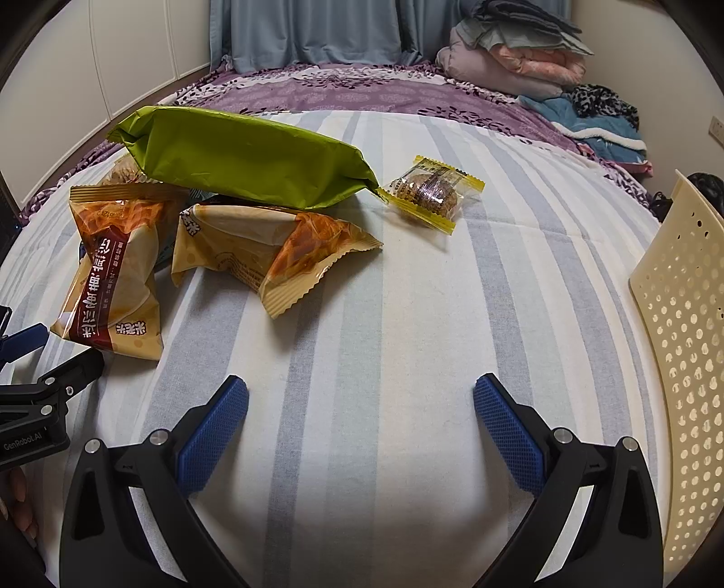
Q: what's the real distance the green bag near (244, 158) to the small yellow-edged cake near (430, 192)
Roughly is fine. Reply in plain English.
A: Close to 11 centimeters.
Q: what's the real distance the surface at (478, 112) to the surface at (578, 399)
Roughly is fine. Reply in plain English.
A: Close to 82 centimeters.
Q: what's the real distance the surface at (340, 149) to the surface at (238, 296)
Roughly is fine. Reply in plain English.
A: Close to 9 centimeters.
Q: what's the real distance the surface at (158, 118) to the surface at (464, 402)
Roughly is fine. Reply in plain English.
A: Close to 22 centimeters.
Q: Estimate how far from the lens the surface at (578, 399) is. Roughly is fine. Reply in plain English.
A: Maybe 10 centimeters.
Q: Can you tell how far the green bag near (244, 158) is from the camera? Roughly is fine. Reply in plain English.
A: Roughly 12 centimeters from the viewpoint.
